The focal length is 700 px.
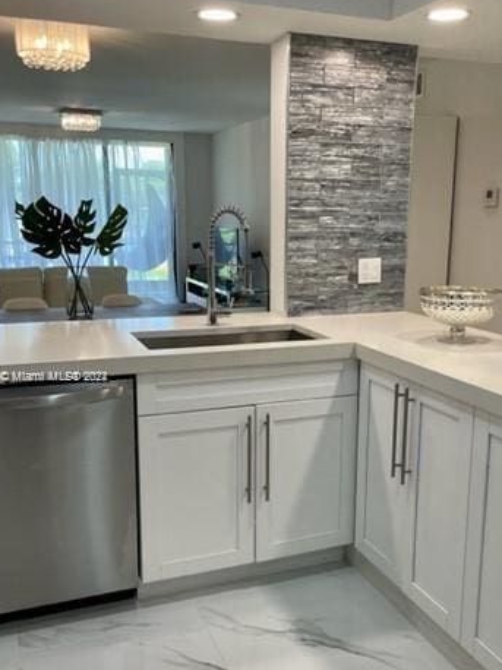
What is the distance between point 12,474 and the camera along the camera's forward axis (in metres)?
2.07

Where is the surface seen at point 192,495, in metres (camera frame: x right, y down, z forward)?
(-0.19, 0.52, 2.26)

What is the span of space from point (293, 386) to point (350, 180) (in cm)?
100

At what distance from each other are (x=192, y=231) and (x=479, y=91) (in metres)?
5.88

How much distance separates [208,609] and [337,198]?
1646 millimetres

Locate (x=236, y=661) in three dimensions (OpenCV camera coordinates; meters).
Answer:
(-0.04, 0.96, 2.00)

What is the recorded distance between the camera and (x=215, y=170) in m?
9.33

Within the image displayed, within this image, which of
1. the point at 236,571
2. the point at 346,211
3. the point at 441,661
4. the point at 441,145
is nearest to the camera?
the point at 441,661

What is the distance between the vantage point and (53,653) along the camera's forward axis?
2.06 metres

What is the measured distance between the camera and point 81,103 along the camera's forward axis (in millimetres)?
6932

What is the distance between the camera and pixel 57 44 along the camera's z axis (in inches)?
152

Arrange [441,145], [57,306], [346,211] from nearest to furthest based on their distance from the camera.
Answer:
[346,211]
[441,145]
[57,306]

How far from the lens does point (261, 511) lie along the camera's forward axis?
2354mm

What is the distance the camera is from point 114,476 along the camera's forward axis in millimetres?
2177

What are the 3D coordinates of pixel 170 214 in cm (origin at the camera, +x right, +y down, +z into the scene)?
(-105, -158, 939)

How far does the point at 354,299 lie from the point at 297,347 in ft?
2.48

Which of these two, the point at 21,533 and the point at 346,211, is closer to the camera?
the point at 21,533

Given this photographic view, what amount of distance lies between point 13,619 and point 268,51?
3598mm

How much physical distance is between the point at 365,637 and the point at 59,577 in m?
0.97

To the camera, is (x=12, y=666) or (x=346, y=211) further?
(x=346, y=211)

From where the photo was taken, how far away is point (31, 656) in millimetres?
2049

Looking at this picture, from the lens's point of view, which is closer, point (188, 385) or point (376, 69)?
point (188, 385)

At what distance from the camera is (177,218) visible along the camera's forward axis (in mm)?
9392
